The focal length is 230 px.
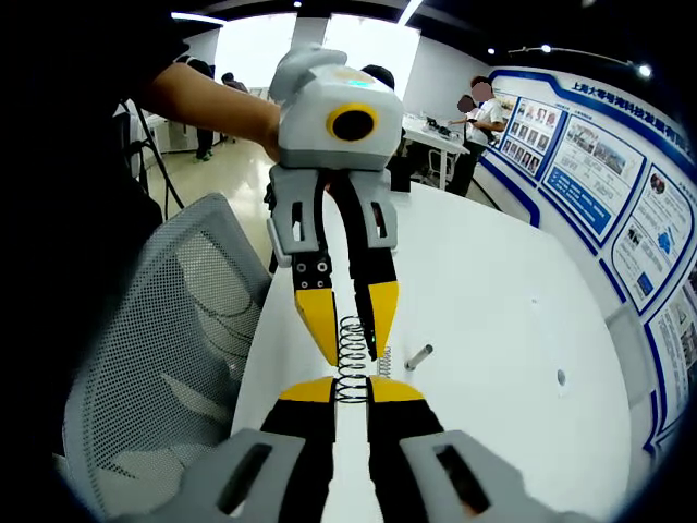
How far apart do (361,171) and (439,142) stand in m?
2.14

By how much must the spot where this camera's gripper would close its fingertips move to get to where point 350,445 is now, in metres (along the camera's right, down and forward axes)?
(-0.007, 0.138, 0.082)

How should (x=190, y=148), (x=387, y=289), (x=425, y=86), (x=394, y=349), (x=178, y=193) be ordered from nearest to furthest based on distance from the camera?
(x=387, y=289)
(x=394, y=349)
(x=178, y=193)
(x=190, y=148)
(x=425, y=86)

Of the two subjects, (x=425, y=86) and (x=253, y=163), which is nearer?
(x=253, y=163)

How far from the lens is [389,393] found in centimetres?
8.8

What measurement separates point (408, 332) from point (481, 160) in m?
4.20

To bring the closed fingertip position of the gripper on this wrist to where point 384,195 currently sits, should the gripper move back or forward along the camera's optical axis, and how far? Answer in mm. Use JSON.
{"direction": "forward", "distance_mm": 27}

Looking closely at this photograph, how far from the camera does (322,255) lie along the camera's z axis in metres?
0.14

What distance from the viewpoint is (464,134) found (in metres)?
2.01

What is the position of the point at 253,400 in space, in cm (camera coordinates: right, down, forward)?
(-11.7, 15.3, 22.1)

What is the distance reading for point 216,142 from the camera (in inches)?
112.07

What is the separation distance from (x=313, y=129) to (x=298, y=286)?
0.293ft

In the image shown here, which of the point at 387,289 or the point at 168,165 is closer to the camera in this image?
the point at 387,289

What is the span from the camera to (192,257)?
0.746 ft

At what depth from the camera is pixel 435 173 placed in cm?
237.0

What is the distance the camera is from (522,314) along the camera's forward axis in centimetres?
40.8

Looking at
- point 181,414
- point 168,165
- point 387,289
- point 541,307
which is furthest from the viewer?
point 168,165

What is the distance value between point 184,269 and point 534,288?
2.451ft

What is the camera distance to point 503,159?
8.828ft

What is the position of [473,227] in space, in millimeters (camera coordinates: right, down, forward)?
(367, -131, 626)

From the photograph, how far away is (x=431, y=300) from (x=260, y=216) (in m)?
1.71

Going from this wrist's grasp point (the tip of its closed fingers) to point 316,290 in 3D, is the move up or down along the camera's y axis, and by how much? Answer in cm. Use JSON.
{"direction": "up", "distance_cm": 5.0}

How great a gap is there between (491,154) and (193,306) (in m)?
4.24

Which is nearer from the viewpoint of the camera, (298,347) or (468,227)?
(298,347)

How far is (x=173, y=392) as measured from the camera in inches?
6.91

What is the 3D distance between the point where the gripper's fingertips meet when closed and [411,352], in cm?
20.9

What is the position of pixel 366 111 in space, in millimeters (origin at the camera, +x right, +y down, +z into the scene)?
(7, -82, 99)
